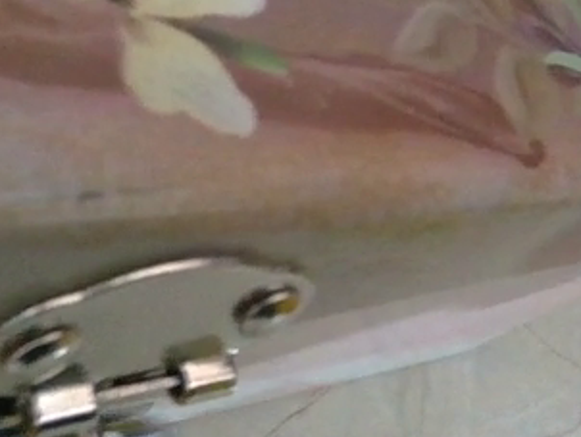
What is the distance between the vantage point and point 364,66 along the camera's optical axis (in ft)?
0.22

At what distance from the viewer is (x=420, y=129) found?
6.7 cm

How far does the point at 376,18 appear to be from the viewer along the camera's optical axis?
0.07m

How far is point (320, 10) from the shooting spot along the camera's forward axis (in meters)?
0.07

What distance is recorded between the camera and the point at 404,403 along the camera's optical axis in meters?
0.15

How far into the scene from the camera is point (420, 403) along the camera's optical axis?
0.514 feet

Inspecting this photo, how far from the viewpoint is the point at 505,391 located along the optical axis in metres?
0.17

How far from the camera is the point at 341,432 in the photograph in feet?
0.47

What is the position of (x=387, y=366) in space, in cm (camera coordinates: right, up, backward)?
(1.9, -3.0, -15.3)

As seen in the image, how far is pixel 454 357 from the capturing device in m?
0.17
